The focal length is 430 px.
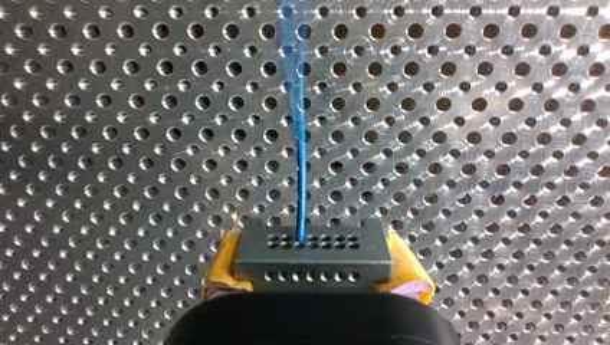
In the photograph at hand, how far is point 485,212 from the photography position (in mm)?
276

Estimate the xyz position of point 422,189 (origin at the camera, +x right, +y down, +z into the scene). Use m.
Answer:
(0.072, 0.003, 0.272)

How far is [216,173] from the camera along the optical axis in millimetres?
276

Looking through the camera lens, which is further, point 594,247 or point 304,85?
point 594,247

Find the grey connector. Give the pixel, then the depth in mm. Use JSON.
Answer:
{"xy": [312, 249], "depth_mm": 112}

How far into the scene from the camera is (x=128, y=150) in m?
0.28

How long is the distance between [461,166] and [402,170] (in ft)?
0.12

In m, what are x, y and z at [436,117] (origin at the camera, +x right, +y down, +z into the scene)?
(0.076, -0.039, 0.253)

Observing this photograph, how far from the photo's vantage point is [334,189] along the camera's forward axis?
276mm

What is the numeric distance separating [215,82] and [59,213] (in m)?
0.14

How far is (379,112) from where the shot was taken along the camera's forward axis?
25.4 cm

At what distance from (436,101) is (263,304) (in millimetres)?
201

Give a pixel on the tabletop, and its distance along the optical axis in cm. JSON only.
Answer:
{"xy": [505, 178], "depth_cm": 26.6}

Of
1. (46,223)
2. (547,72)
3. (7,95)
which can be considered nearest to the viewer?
(547,72)

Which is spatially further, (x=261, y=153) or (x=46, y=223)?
(x=46, y=223)

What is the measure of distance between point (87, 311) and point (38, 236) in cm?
6.8

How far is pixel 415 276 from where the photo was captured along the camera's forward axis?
0.11m

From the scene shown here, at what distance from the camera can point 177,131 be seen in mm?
271

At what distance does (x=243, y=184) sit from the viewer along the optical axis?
0.28 metres
